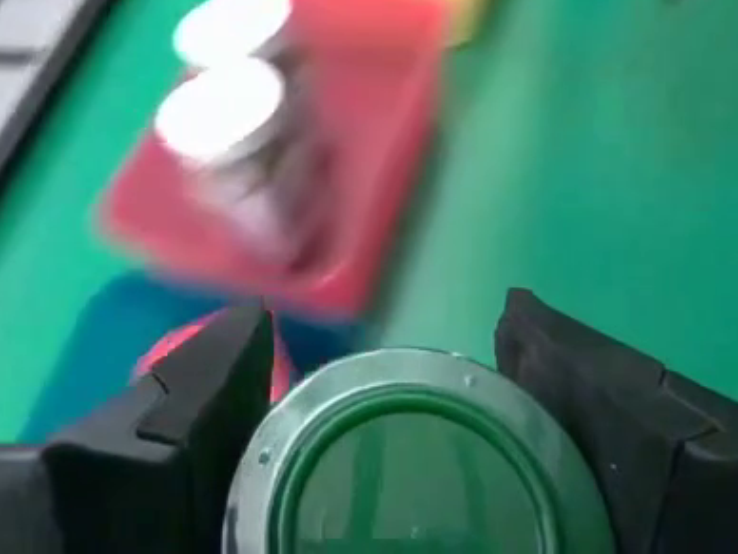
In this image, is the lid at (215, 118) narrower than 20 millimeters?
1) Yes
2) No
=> 2
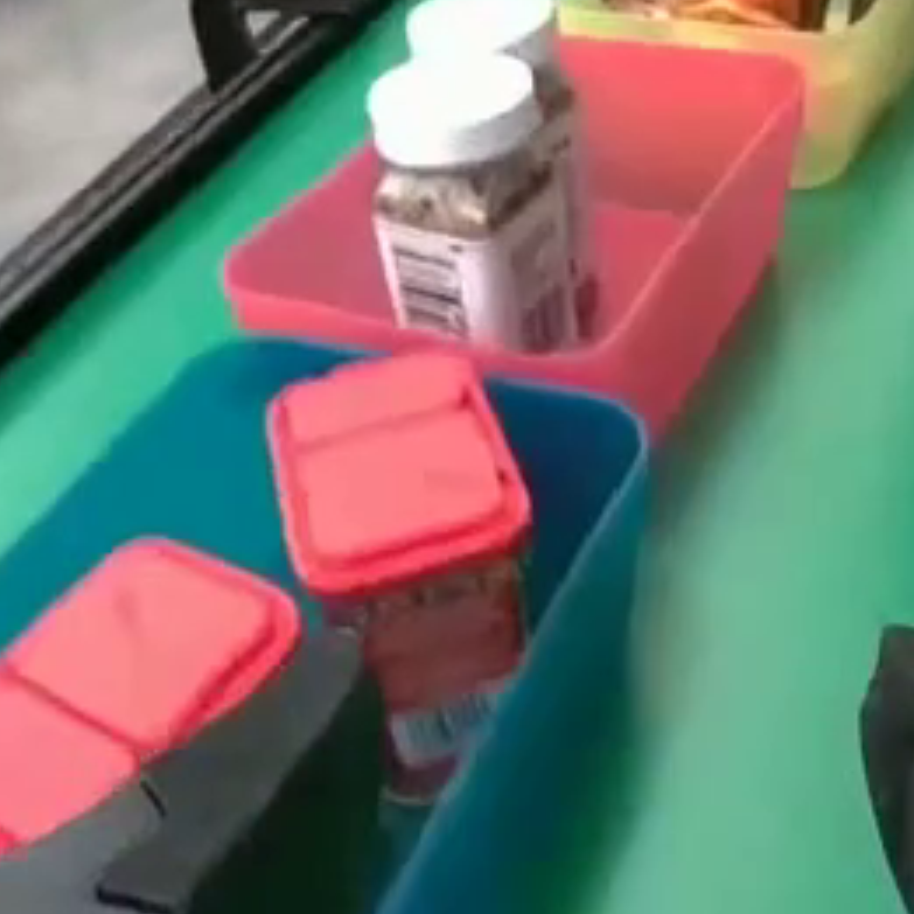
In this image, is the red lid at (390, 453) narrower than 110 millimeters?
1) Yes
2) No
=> 1
